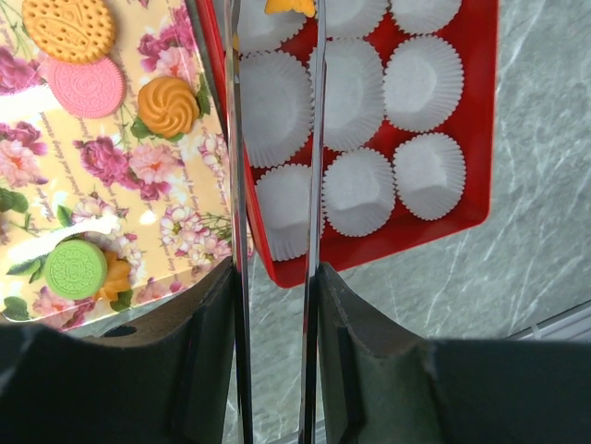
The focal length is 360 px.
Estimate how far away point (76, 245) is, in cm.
26.5
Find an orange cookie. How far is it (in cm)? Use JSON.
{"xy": [72, 30], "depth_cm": 21.7}
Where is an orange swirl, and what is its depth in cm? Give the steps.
Position in the image: (169, 110)
Endpoints: (157, 78), (176, 134)
Span in the image = sqrt((176 - 157)**2 + (134 - 78)**2) = 59 px
True span ~ 3.9 cm
Distance = focal length * true span / span in the image = 360 * 3.9 / 59 = 23.8 cm
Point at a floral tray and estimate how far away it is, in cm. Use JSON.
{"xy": [72, 170], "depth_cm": 25.7}
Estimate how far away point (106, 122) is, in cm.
25.3
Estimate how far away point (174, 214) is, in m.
0.291
